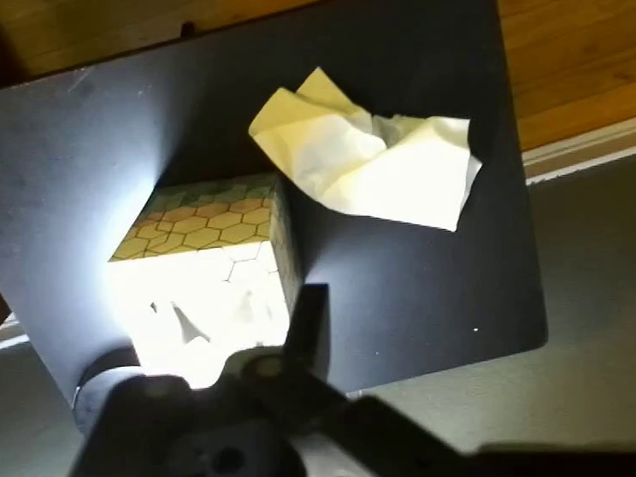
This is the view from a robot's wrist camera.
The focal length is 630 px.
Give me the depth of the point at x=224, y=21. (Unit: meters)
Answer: 1.122m, roughly.
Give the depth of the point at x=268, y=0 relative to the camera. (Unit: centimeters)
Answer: Close to 110.3cm.
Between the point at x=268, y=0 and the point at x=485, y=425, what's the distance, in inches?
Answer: They're about 31.4in apart.
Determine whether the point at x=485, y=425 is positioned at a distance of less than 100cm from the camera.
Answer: yes
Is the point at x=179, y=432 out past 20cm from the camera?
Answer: no
